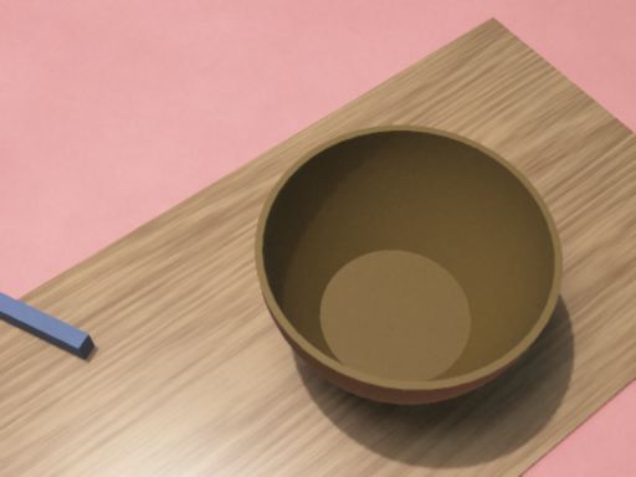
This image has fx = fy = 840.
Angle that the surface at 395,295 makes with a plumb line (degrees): 90
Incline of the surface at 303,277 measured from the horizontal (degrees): 61
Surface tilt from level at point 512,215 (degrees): 76
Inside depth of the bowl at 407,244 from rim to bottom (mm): 66
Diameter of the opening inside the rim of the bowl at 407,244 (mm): 121
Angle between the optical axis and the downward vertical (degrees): 32
